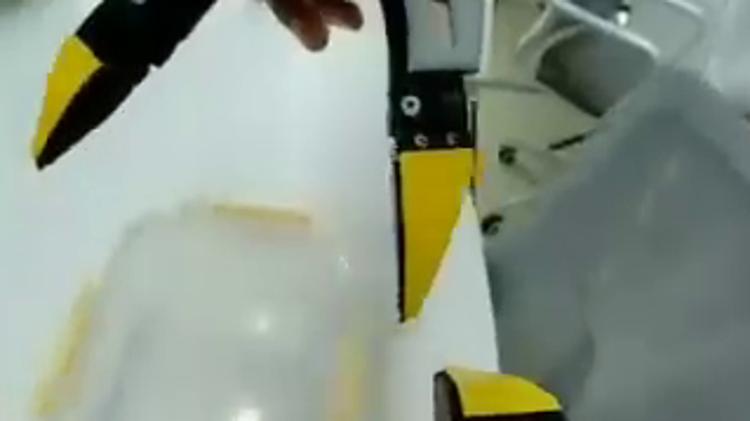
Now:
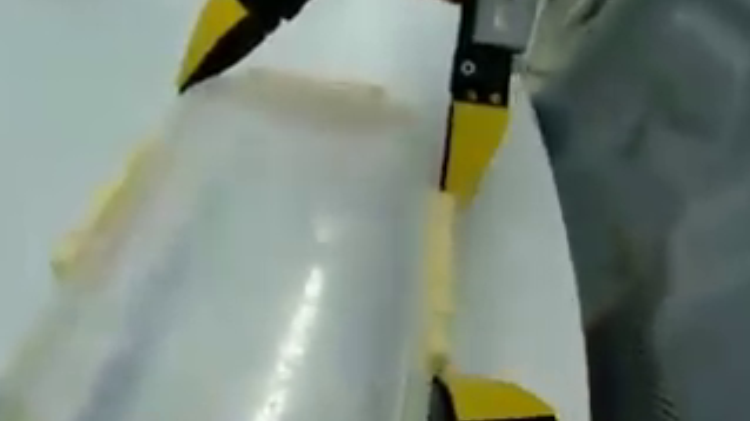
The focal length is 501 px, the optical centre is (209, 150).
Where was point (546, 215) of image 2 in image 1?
out of view
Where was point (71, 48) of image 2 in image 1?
out of view
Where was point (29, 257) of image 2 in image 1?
out of view
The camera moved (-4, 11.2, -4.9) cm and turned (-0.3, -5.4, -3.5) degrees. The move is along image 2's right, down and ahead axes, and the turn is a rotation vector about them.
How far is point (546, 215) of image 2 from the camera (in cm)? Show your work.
Same point in image 1: out of view, so can't triangulate
Depth ≈ 23.5 cm
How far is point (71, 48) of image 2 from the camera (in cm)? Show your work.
Same point in image 1: out of view, so can't triangulate
Depth ≈ 40.3 cm
